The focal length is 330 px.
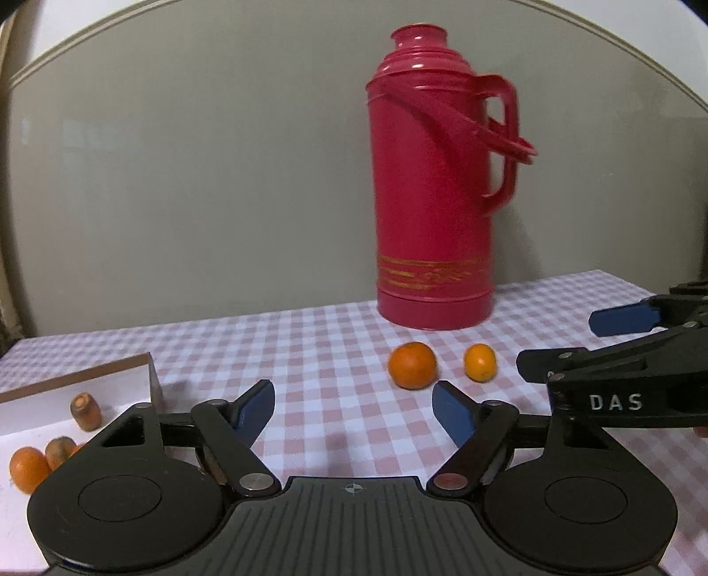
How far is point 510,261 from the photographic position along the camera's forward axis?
523 millimetres

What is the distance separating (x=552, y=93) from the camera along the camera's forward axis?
43.0cm

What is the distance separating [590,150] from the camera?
1.552ft

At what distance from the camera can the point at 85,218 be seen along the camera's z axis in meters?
0.40

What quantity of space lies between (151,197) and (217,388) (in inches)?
12.84

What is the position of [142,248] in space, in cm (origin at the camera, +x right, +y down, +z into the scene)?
(-33.1, -8.8, 43.7)

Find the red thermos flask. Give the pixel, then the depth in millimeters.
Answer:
(432, 186), 321 millimeters

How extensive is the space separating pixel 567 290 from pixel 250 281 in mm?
502

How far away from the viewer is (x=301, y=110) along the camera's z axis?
40.6 cm

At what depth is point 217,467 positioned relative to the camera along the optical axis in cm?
6.8

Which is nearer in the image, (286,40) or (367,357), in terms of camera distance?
(367,357)

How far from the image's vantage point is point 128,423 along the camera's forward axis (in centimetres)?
7.9

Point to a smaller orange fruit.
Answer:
(480, 362)

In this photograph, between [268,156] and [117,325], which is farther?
[117,325]

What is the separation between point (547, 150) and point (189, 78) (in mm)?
599

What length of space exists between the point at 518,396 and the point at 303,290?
1.127 ft

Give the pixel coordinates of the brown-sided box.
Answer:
[148,377]

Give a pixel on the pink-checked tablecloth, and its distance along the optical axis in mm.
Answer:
(310, 355), 340 mm

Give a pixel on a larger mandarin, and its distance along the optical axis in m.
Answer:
(413, 366), 0.260 m

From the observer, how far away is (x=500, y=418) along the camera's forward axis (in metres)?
0.09

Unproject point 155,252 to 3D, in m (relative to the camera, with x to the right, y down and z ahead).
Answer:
(-0.307, -0.081, 0.443)

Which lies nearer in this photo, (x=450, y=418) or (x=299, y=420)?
(x=450, y=418)
